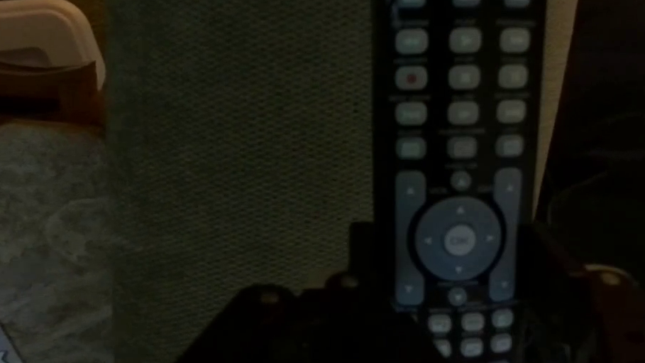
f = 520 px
real distance the spot at (2, 33) to the remote at pixel (465, 98): 66.8 cm
closer one (the spot at (398, 104), the spot at (360, 156)): the spot at (398, 104)
distance the spot at (62, 345) to the spot at (631, 219): 39.1 cm
the remote at pixel (465, 98)/the spot at (62, 345) closer to camera: the remote at pixel (465, 98)
the spot at (2, 33)/the spot at (631, 219) farther from lens: the spot at (2, 33)
